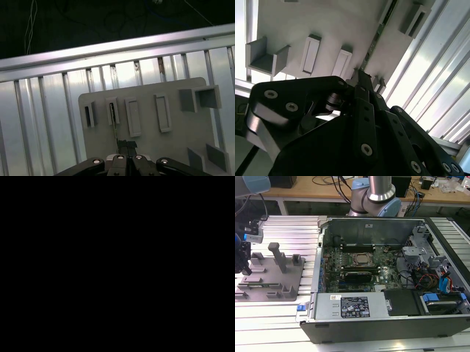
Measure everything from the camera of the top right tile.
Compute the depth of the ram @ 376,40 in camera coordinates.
19.4 cm.
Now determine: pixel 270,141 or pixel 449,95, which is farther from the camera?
Pixel 449,95.
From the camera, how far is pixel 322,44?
20.8 cm.
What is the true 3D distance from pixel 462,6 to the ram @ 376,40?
11.9 cm.
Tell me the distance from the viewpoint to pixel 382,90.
22.0 cm.
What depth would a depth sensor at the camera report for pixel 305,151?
6.0 cm.
